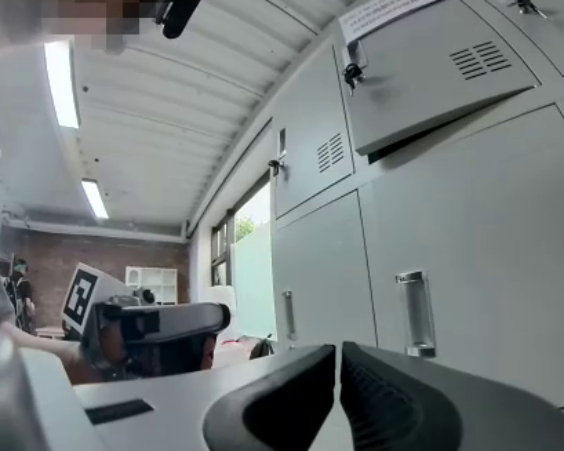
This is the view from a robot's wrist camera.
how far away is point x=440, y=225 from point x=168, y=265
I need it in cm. Best guess: 517 centimetres.
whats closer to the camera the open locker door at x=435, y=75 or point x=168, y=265 Should be the open locker door at x=435, y=75.
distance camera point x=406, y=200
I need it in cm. It's roughly 24 centimetres from the lens.
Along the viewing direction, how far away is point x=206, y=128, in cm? The camera is 219 centimetres from point x=206, y=128.
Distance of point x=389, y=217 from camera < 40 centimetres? Yes
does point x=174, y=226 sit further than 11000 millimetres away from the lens No
